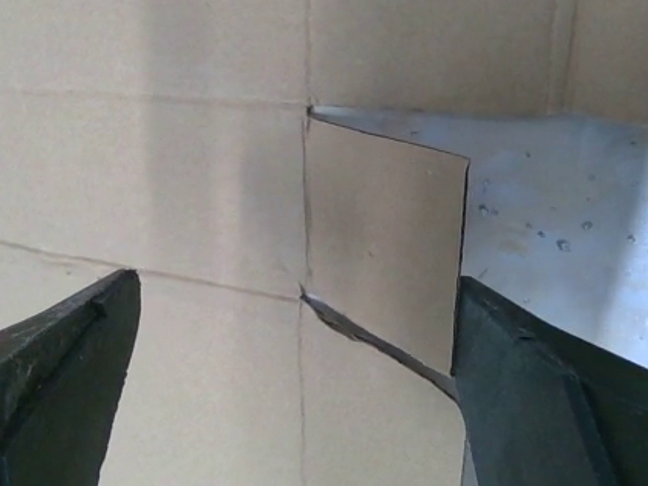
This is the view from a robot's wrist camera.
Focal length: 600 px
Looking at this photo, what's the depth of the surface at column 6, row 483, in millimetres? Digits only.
84
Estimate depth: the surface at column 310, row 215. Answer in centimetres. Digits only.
17.9
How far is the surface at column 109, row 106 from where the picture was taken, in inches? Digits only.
7.6
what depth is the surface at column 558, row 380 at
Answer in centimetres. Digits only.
8.9
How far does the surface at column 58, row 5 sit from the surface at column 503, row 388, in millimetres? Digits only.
173
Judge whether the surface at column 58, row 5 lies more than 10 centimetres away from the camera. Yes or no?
yes
